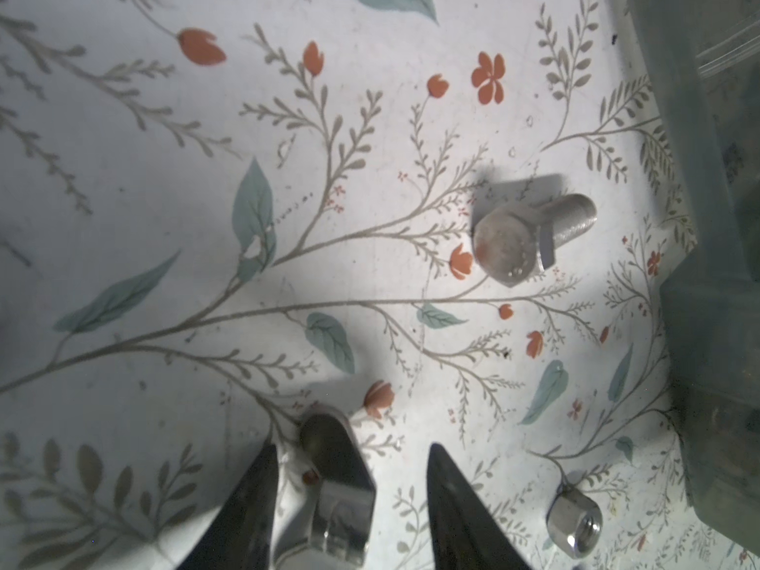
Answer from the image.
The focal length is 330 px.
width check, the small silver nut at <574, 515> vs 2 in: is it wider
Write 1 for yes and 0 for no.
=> 0
